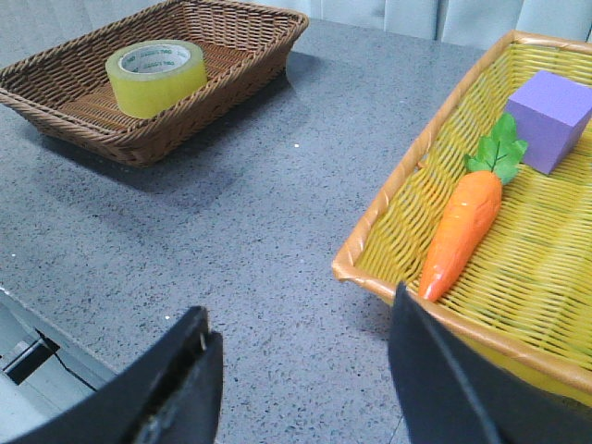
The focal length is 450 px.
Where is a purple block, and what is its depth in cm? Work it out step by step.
Position in the image: (548, 119)
Endpoints: (509, 99), (579, 137)
Span in pixels = √((579 - 509)² + (137 - 99)²) = 80 px
Actual span ≈ 7.3 cm
Depth = focal length · actual span / span in pixels = 450 · 7.3 / 80 = 41.1 cm
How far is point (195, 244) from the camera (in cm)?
39.7
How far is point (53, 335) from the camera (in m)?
0.351
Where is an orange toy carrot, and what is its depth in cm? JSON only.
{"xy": [460, 232], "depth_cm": 34.3}
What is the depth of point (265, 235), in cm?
40.2
